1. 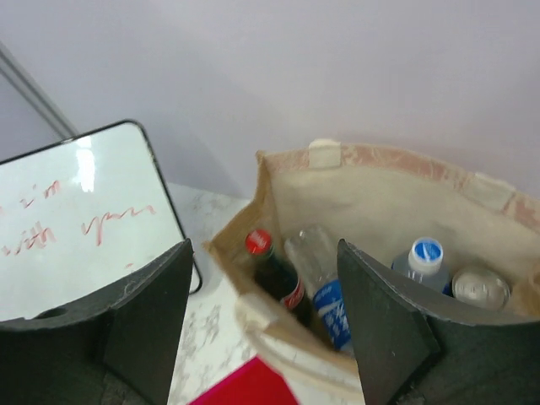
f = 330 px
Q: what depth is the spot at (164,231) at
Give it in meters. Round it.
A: 0.53 meters
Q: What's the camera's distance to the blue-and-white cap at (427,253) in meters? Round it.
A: 0.33 meters
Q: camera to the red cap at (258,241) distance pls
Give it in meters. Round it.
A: 0.33 meters
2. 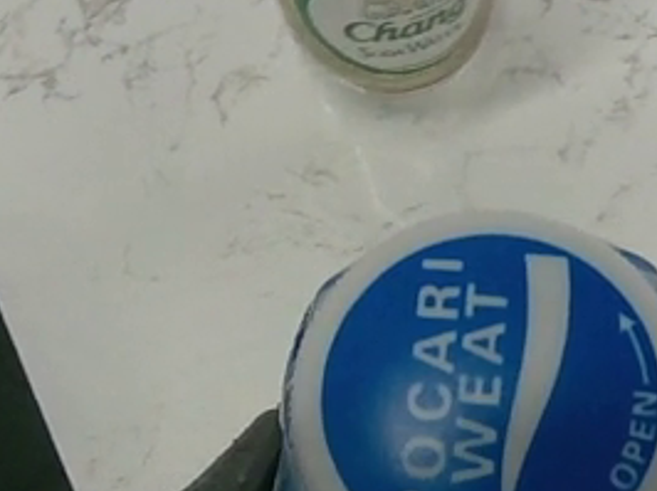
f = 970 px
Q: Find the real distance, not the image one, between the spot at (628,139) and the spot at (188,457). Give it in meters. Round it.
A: 0.16 meters
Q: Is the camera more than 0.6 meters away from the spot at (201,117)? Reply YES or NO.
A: NO
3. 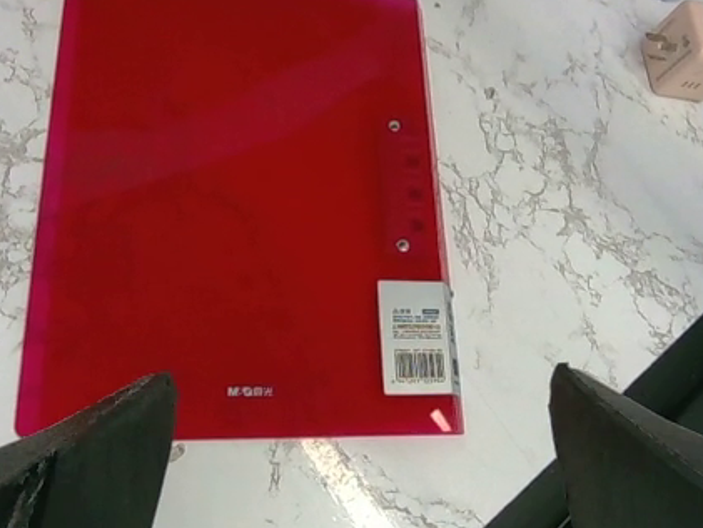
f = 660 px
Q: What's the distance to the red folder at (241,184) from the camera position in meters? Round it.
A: 0.40 meters
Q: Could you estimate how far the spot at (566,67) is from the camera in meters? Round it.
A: 0.53 meters
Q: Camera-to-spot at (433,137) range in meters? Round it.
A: 0.46 meters
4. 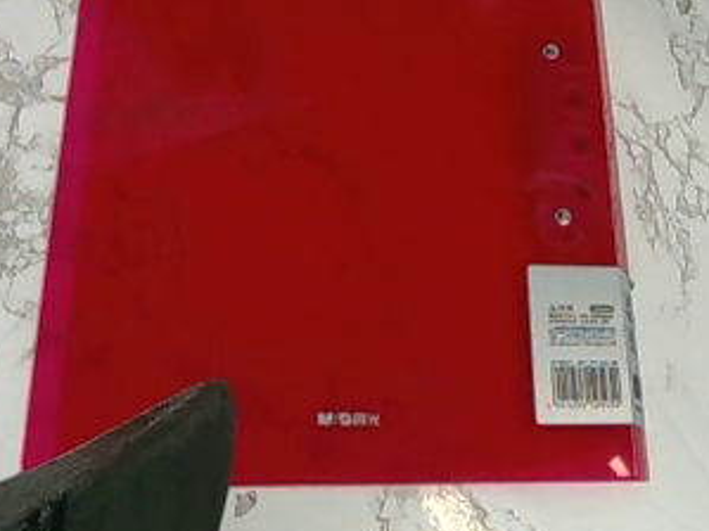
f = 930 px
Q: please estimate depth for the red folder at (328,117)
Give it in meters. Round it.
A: 0.42 meters
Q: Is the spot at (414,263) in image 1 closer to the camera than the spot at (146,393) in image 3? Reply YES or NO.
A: NO
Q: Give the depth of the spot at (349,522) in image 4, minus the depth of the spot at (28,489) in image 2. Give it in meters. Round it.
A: 0.07 meters
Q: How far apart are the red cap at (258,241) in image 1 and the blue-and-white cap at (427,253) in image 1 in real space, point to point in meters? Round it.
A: 0.17 meters
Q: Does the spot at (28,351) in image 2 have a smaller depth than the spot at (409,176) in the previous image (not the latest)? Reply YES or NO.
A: YES
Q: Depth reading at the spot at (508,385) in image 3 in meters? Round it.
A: 0.41 meters
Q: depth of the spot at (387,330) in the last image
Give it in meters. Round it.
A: 0.39 meters
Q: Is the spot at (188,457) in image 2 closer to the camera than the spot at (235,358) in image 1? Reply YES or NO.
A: YES
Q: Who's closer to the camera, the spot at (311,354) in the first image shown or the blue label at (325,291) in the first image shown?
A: The spot at (311,354) in the first image shown
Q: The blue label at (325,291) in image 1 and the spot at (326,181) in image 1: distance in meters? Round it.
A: 0.13 meters
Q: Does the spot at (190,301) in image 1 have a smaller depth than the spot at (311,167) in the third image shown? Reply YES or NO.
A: NO
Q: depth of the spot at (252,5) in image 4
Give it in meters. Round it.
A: 0.44 meters
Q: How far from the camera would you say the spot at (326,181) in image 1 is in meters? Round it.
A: 0.41 meters
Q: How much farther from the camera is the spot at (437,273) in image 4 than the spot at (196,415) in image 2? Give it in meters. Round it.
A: 0.11 meters
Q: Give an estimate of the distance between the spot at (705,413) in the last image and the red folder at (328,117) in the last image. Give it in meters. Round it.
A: 0.21 meters
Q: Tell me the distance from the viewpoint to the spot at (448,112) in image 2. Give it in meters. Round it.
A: 0.30 meters
